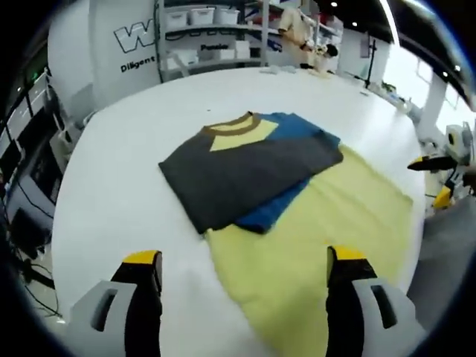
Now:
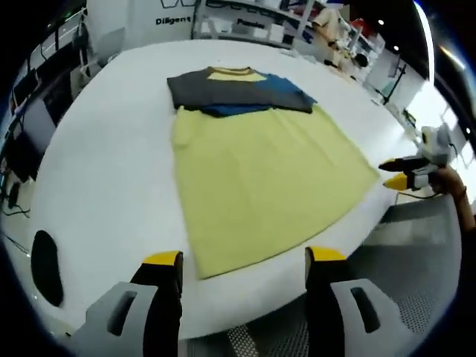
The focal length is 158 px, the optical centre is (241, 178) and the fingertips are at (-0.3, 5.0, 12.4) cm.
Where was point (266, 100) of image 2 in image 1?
[302, 168]
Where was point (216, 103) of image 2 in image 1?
[251, 207]
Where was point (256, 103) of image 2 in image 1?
[297, 180]
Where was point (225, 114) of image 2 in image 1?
[270, 222]
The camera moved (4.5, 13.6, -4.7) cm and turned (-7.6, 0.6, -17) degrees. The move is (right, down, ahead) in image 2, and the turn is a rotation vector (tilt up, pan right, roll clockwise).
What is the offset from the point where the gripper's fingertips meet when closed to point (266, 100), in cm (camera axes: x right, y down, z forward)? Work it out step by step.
In image 1: (302, 168)
Lens distortion: too large to triangulate
Depth by eye ≈ 28.3 cm
Right of the camera ≈ 5.0 cm
Down from the camera ≈ -15.5 cm
From the fingertips = (right, down, depth) − fingertips = (5.0, -15.5, 28.3) − (-0.3, 5.0, 12.4) = (5.3, -20.5, 15.9) cm
If I closed now, would that point be between the fingertips? no
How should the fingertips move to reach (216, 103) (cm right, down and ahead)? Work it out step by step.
In image 1: (251, 207)
Lens distortion: too large to triangulate
Depth by eye ≈ 24.1 cm
Right of the camera ≈ -4.2 cm
Down from the camera ≈ -12.4 cm
From the fingertips = (right, down, depth) − fingertips = (-4.2, -12.4, 24.1) − (-0.3, 5.0, 12.4) = (-3.9, -17.4, 11.7) cm
If I closed now, would that point be between the fingertips? no
